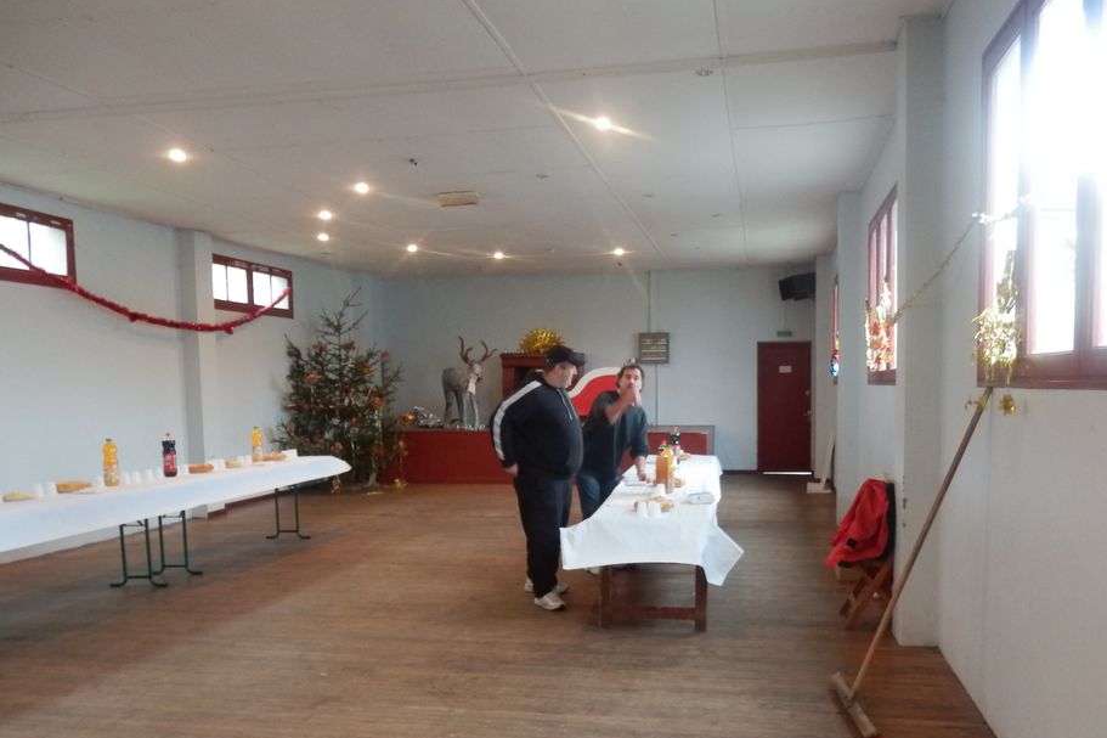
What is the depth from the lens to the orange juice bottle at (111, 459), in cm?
522.3
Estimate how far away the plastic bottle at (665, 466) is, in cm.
509.0
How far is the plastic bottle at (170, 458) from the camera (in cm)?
570.3
